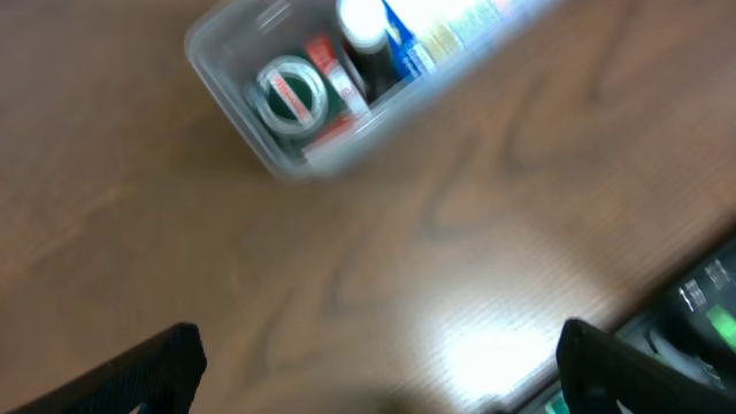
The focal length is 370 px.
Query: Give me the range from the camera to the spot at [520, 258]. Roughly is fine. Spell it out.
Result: thirty-three centimetres
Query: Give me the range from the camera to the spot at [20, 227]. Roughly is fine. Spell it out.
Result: thirty-seven centimetres
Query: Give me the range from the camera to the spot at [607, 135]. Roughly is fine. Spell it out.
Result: thirty-three centimetres
